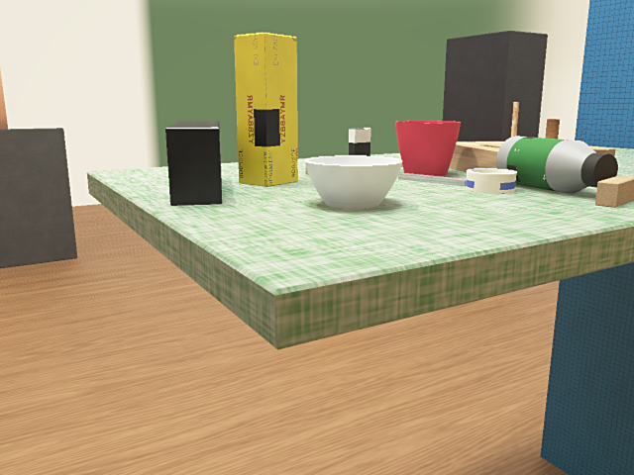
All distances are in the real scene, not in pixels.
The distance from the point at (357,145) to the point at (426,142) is 121 millimetres.
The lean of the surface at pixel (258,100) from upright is 0°.
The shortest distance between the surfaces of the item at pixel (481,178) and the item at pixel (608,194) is 78 millimetres.
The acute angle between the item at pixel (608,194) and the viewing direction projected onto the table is 45°.
